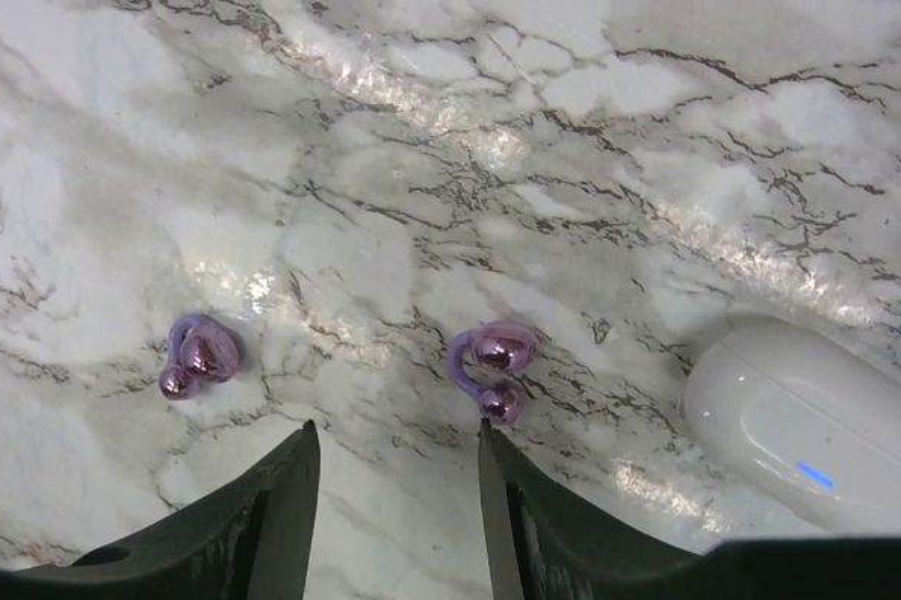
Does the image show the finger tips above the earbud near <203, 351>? No.
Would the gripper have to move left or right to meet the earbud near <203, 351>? Left, I think.
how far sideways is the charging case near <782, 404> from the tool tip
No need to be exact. Roughly 0.09 m right for the charging case near <782, 404>.
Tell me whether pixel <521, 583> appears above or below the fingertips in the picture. Pixel <521, 583> appears below the fingertips in the picture.
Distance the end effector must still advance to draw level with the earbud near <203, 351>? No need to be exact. Something like 0.04 m.
